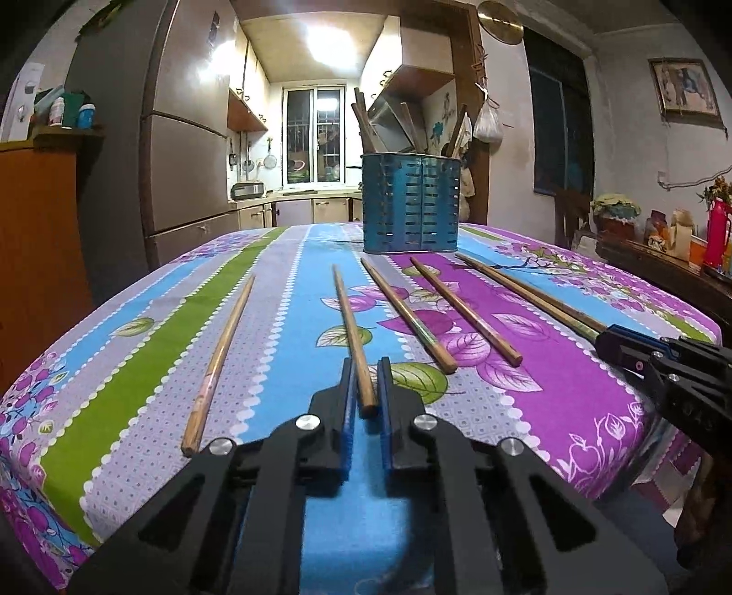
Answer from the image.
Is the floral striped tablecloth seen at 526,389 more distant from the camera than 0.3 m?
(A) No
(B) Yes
A
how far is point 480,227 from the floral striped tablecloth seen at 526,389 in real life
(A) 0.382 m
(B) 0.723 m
B
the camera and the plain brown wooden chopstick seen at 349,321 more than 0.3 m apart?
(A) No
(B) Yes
A
